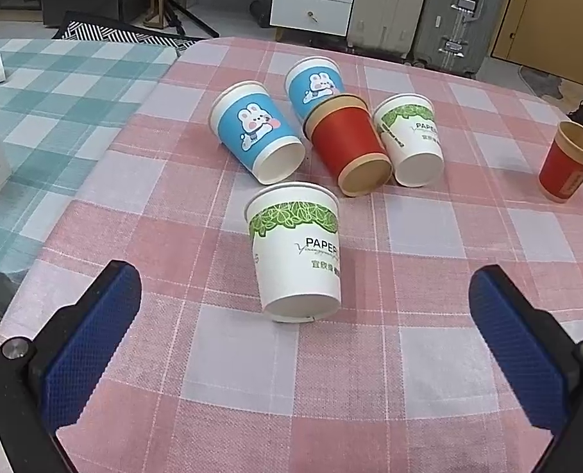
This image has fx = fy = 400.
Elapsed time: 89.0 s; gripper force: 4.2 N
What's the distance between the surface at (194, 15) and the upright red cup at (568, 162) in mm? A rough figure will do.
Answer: 1950 mm.
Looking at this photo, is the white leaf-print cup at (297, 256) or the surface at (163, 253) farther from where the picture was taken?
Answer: The surface at (163, 253).
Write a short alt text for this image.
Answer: Paper cups sit on a checked tablecloth in front of an open robot gripper.
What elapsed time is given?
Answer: 89.0 s
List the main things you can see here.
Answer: Paper cups, checked tablecloth, gripper fingers, silver case
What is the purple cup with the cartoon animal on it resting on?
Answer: No cup is purple; the cartoon animal cups are blue.
